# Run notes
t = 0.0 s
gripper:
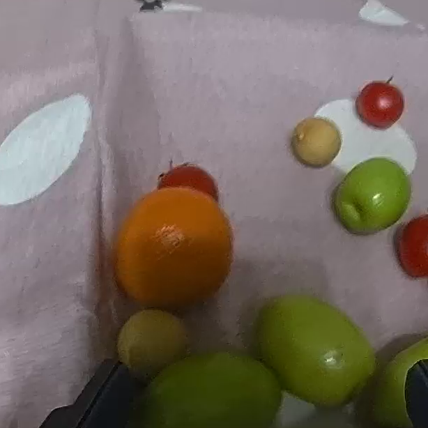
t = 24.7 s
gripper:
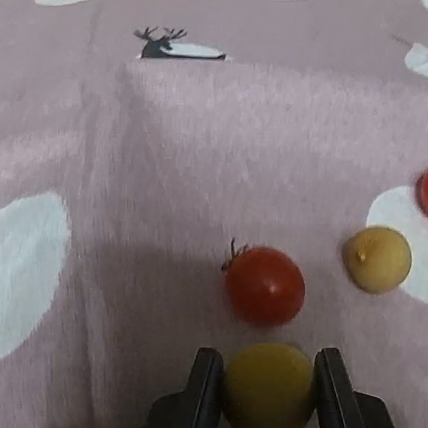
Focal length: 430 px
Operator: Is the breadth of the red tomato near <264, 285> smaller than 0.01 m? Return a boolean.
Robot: false
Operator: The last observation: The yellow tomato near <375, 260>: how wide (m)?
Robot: 0.028
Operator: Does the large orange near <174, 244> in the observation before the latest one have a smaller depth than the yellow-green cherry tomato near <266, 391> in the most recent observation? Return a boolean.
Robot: false
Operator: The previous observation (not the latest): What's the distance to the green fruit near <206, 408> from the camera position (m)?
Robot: 0.115
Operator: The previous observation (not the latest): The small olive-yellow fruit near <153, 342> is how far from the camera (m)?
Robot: 0.137
